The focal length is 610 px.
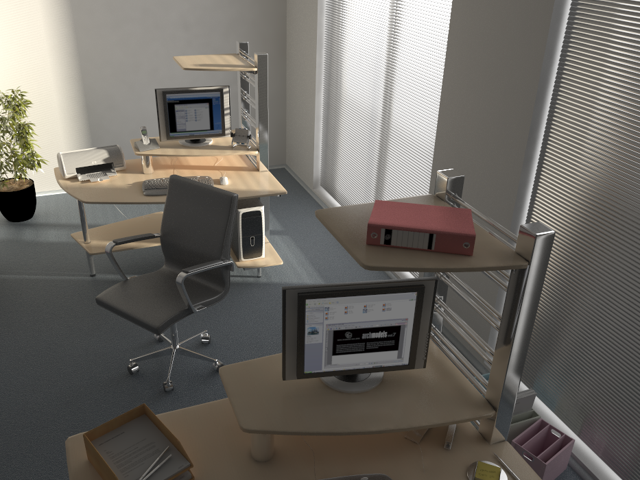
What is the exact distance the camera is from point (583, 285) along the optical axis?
2.89 meters

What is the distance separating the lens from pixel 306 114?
5.78 meters

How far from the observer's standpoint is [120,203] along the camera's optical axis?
390 centimetres

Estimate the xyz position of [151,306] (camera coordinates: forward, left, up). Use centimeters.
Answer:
(318, 89, -35)

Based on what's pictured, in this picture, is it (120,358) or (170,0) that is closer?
(120,358)

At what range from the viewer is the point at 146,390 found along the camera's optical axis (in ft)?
11.2

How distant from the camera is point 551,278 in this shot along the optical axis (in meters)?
3.09

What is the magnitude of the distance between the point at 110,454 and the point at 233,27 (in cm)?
466

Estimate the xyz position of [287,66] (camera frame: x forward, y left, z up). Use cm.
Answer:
(608, 32, 173)

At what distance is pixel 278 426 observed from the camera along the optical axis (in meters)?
1.98

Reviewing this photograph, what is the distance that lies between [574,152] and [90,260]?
10.8 feet

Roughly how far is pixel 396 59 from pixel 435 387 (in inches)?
106

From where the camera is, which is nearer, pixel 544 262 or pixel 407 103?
pixel 544 262

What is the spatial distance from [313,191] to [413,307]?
3959mm

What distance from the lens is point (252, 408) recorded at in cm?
206

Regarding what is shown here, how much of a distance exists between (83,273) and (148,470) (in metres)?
2.92

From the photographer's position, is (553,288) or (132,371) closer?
(553,288)

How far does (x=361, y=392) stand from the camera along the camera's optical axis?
7.02 feet

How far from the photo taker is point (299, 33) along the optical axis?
5646 millimetres

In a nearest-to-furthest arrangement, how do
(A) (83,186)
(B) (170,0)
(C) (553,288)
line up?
(C) (553,288) → (A) (83,186) → (B) (170,0)

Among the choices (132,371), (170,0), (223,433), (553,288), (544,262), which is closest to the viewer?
(544,262)

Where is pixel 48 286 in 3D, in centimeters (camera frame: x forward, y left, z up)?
(432, 195, -34)

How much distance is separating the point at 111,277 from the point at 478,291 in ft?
8.61
